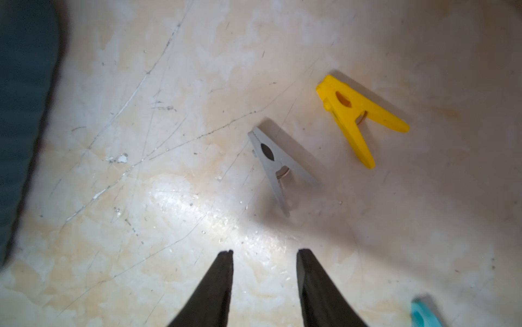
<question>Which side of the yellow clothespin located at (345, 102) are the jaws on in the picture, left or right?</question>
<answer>Left</answer>
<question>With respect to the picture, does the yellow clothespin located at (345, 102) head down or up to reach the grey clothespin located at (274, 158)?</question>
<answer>Down</answer>
